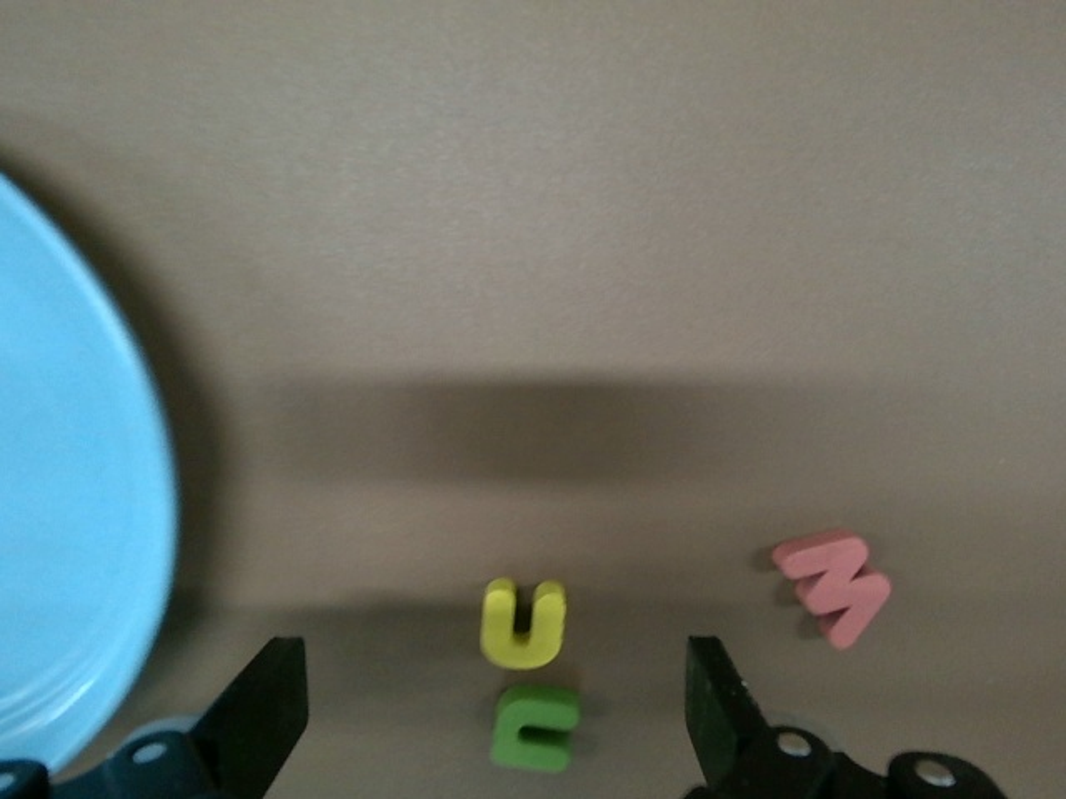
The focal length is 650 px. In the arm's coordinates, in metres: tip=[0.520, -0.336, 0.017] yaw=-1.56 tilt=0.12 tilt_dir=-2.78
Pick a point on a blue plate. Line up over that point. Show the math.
Blue plate: pixel (87, 470)
Going straight down, the gripper lands at: (499, 612)
Gap right in the image: about -0.108 m
Gap up in the image: about 0.045 m
Image right, in the arm's axes = (cos(yaw), sin(yaw)) = (cos(-1.56), sin(-1.56)) = (0.011, -1.000)
Image up, in the arm's axes = (-sin(yaw), cos(yaw)) = (1.000, 0.011)
Move = gap right * image right + gap up * image up = -0.108 * (0.011, -1.000) + 0.045 * (1.000, 0.011) = (0.044, 0.108) m
Target = tip + move = (0.520, -0.336) + (0.044, 0.108) = (0.564, -0.228) m
Length of the move = sqrt(0.044^2 + 0.108^2) = 0.117 m
Lined up to begin with (within 0.02 m)? 0.117 >= 0.02, so no
